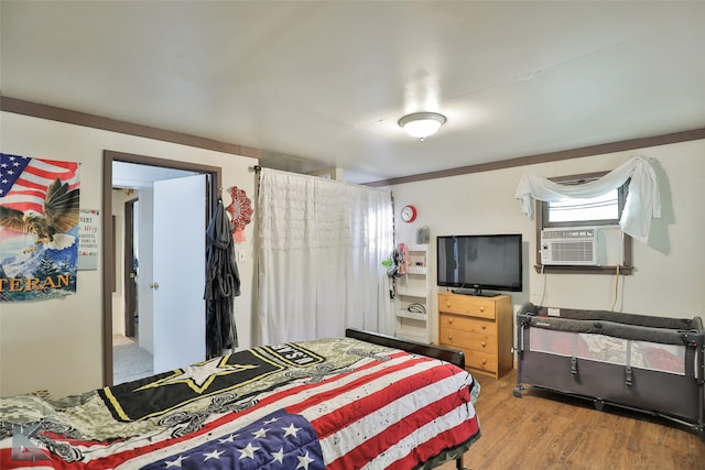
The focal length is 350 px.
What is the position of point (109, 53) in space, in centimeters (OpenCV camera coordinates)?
(-120, -90, 174)

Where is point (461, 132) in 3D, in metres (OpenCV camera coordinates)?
(0.94, -0.89, 3.06)

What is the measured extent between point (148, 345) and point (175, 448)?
435 cm

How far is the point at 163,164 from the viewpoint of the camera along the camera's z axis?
2.89 m

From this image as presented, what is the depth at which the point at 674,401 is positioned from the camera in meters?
2.62

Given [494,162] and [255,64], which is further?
[494,162]

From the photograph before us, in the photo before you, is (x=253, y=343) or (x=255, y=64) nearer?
(x=255, y=64)

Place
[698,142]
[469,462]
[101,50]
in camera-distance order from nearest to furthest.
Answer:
[101,50] → [469,462] → [698,142]

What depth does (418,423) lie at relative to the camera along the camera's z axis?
168cm

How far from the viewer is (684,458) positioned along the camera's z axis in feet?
7.51

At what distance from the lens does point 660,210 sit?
3.07m

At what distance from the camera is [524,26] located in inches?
61.8

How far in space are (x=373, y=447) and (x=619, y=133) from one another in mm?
3289

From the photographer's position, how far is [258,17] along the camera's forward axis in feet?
4.89

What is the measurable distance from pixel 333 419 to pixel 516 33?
1.88 meters

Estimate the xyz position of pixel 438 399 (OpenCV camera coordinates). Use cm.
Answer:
(44, 84, 181)

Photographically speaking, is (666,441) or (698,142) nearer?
(666,441)

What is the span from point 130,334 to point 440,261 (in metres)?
4.90

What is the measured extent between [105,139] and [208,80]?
1.13m

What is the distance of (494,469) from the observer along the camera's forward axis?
2.18 metres

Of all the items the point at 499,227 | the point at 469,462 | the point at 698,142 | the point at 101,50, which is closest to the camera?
the point at 101,50

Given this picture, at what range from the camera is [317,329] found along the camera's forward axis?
392cm

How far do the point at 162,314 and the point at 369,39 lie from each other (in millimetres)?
3331
